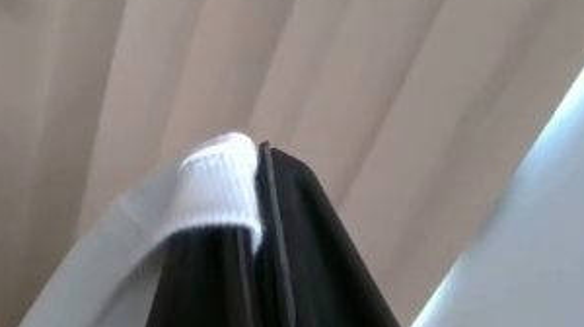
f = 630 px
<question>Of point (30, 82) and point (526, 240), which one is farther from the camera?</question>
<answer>Point (526, 240)</answer>
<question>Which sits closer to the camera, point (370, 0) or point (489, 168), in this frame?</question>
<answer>Point (370, 0)</answer>
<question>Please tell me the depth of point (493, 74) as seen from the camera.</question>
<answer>0.771 m</answer>
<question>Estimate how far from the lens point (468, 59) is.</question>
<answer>0.751 m</answer>
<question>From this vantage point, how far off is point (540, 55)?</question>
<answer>0.762 m</answer>
